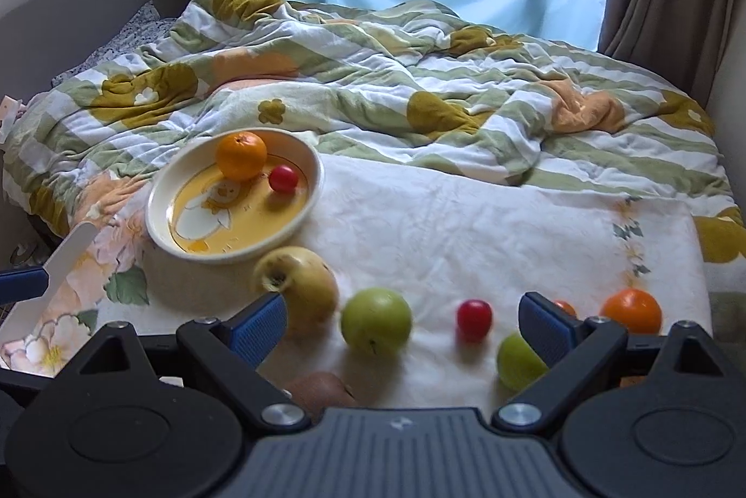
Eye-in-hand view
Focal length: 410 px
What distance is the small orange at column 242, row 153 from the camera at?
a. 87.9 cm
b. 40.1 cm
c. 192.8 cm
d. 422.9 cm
b.
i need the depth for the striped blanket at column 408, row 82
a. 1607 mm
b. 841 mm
b.
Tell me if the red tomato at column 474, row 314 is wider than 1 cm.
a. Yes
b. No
a.
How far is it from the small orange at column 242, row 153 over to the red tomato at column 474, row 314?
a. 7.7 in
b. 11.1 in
b.
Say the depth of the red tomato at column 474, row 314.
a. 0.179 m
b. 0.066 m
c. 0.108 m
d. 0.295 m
d.
